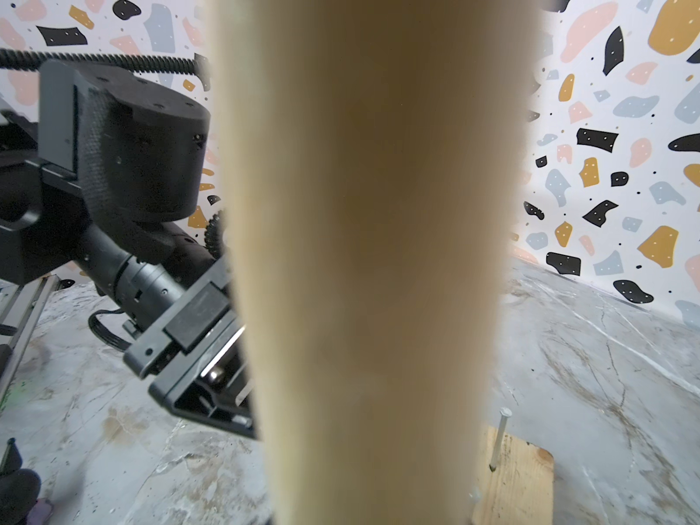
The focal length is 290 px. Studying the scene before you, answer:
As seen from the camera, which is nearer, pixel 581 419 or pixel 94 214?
pixel 94 214

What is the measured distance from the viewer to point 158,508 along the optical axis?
0.239m

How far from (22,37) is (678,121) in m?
0.925

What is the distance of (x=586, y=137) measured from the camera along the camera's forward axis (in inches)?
16.77

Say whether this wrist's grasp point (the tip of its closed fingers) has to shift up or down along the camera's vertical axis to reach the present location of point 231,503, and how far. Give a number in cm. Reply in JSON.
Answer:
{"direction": "down", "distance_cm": 12.5}

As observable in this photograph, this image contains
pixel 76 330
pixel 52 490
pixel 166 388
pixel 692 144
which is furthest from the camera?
pixel 76 330

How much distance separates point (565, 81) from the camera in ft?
1.405

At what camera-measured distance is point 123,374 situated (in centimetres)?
36.0

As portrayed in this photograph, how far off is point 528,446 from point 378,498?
20.9 cm

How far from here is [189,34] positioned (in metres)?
0.570

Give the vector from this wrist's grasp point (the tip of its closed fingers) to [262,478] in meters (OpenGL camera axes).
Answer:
(-0.078, -0.117, -0.156)

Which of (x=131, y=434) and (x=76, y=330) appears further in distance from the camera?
(x=76, y=330)

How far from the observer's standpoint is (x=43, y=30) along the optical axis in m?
0.482

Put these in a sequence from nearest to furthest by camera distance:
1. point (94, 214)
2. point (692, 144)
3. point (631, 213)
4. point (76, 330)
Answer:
1. point (94, 214)
2. point (692, 144)
3. point (631, 213)
4. point (76, 330)

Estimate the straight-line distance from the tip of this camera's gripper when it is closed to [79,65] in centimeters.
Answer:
20.3

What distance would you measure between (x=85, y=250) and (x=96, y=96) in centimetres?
8.7

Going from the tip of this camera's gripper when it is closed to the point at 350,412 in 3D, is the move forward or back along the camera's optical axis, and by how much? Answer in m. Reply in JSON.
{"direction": "back", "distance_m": 0.031}

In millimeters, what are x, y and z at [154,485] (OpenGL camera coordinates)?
(-160, -171, -254)

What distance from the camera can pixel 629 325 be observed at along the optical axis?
362 mm

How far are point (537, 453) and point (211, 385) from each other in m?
0.226

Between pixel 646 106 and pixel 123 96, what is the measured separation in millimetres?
556

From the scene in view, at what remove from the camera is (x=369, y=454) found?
2.62 inches

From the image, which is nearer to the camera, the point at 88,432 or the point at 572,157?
the point at 88,432

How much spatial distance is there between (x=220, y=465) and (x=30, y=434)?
0.199 meters

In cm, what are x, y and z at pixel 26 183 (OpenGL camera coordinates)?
(-16.5, 3.8, -16.1)

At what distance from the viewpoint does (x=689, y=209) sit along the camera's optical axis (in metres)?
0.354

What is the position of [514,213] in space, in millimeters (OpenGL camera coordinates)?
(321, 88, -553)
